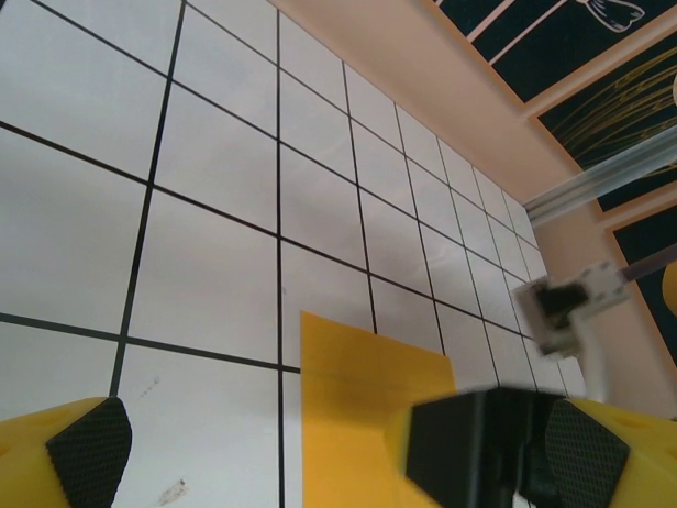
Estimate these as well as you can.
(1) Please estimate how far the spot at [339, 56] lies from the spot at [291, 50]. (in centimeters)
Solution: 9.5
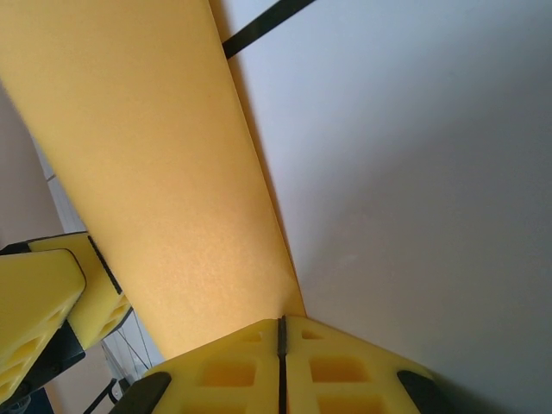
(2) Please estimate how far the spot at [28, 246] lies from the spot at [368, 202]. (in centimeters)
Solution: 16.5
